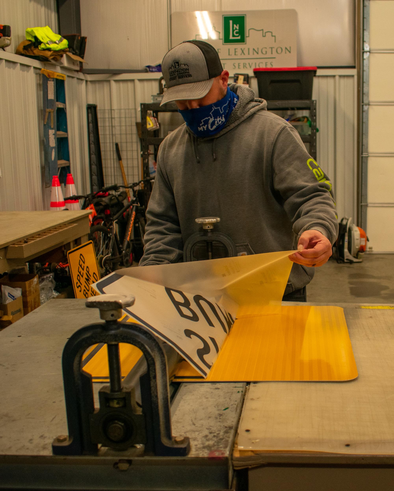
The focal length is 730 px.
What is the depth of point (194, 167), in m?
2.536
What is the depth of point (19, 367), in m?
1.987
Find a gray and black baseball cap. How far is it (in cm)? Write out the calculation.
Pixel: (190, 70)
Endpoints: (161, 105), (211, 44)
Apparent size = sqrt((211 - 161)^2 + (105 - 44)^2) = 79 px
Real size ≈ 25.3 cm
Depth = focal length * real size / apparent size = 730 * 25.3 / 79 = 233.8 cm
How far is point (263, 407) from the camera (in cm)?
177.4
